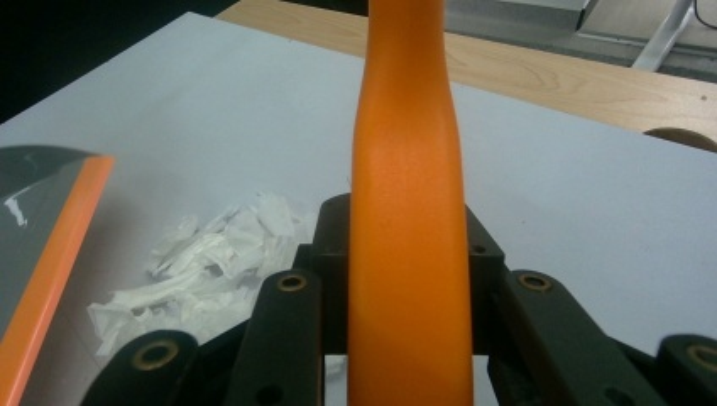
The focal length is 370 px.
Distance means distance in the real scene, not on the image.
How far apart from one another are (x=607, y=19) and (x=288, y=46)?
1.527 metres

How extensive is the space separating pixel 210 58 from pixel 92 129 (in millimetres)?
133

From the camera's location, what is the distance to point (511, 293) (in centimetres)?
7.0

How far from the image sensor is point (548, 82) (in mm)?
301

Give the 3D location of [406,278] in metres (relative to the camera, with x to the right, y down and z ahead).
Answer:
(0.009, 0.014, 0.068)

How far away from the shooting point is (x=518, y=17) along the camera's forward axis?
1.477 metres

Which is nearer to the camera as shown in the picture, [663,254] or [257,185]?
[663,254]

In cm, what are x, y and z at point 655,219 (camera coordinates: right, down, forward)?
(15.8, 0.9, 19.4)

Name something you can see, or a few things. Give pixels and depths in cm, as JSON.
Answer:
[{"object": "brush", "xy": [410, 210], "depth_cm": 7.2}]

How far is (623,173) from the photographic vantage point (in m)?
0.214

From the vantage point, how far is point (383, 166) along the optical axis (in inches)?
2.95

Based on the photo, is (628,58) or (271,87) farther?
(628,58)

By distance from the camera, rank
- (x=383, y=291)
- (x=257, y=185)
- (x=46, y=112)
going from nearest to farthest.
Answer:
(x=383, y=291) → (x=257, y=185) → (x=46, y=112)

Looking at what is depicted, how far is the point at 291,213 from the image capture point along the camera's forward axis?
23.3 cm

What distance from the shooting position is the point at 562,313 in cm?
6.3

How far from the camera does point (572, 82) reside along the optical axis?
297mm

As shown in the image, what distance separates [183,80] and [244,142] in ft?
0.448

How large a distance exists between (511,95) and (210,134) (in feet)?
0.818
